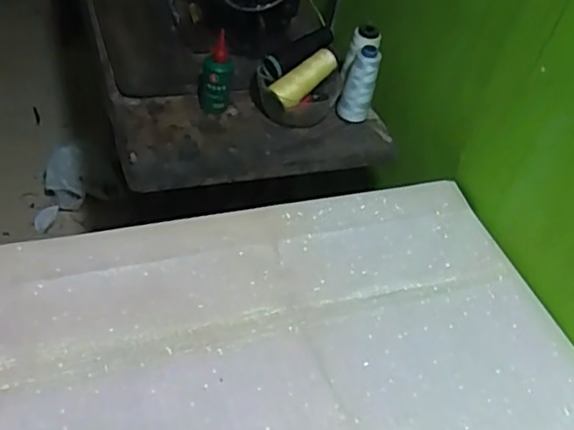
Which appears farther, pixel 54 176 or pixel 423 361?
pixel 54 176

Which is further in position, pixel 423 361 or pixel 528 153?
pixel 528 153

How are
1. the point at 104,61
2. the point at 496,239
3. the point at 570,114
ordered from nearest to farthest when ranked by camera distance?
the point at 570,114, the point at 496,239, the point at 104,61

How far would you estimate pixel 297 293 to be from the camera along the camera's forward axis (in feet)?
2.23

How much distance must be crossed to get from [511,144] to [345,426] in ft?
1.26

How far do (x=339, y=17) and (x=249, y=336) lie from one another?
1.817 ft

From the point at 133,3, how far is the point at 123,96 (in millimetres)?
195

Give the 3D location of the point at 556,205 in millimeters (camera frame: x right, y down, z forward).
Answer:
(294, -10, 684)

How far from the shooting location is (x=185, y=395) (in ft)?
1.90

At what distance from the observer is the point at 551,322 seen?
695mm

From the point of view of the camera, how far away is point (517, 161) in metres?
0.73

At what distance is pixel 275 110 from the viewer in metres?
0.85

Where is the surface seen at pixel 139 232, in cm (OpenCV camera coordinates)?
(-16.5, 2.0, 68.9)

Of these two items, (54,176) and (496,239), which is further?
(54,176)

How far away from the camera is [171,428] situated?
0.55 m

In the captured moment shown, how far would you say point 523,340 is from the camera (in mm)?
675

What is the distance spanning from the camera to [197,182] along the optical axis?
2.604 feet

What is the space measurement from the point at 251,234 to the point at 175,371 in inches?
7.28

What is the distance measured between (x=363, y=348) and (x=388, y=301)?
0.225 ft

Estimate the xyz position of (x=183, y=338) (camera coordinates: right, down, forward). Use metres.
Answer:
(-0.105, 0.125, 0.622)

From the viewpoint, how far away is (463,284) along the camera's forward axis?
71.8 cm

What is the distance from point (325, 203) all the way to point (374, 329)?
0.572ft

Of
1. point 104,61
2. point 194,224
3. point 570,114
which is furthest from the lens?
point 104,61
